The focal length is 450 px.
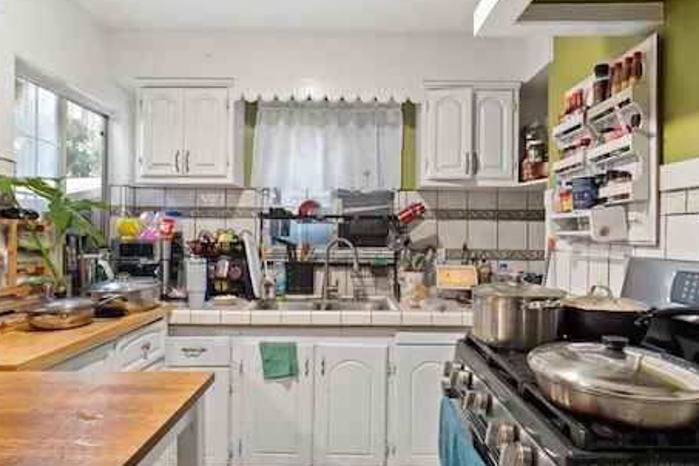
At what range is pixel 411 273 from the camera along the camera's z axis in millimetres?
2789

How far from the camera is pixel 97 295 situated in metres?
2.18

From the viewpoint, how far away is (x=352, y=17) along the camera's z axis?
8.73 feet

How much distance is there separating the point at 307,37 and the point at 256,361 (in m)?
1.98

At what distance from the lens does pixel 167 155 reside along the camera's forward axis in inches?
112

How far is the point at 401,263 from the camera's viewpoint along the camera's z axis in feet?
9.89

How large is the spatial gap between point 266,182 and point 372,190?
28.3 inches

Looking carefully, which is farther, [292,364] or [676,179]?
[292,364]

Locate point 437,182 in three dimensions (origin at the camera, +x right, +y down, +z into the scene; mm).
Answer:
(551, -315, 2848)

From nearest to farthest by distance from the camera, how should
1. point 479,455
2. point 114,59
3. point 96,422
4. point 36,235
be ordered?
point 96,422
point 479,455
point 36,235
point 114,59

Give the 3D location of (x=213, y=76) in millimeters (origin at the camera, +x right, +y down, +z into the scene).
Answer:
(-854, -985, 2857)

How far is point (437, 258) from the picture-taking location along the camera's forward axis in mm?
3044

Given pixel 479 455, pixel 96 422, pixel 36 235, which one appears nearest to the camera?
pixel 96 422

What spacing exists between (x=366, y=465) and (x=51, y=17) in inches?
111

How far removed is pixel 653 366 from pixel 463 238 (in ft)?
7.21

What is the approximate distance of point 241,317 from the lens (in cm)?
237

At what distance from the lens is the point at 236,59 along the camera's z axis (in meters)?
2.87

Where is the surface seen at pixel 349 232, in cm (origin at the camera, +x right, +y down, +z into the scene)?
(0, -1, 303)

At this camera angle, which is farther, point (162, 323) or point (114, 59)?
point (114, 59)

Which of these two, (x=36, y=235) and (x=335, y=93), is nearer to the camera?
(x=36, y=235)

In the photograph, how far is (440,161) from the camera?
9.23 ft

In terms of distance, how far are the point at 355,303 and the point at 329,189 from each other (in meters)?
0.78

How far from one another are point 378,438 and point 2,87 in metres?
2.41
